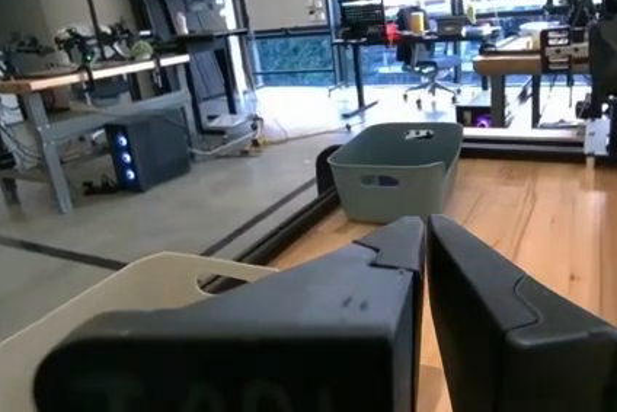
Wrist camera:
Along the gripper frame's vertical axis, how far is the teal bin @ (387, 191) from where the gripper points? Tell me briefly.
Move the gripper 0.166 m down.
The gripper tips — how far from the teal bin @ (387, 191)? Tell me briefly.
I'd put it at 0.429 m.
